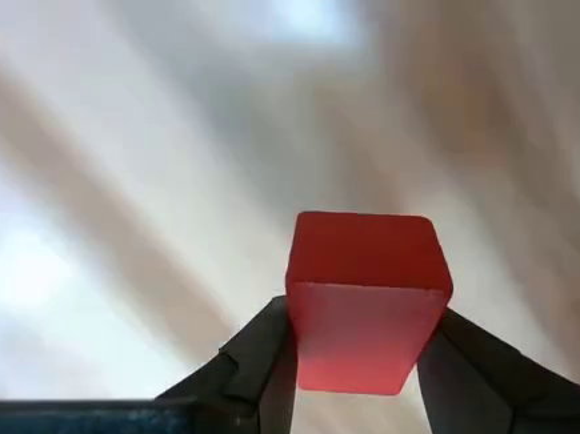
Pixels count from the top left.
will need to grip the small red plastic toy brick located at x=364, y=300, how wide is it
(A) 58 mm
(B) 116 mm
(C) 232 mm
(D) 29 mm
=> (D)
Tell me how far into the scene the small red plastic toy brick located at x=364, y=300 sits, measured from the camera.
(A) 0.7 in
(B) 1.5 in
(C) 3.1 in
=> (C)
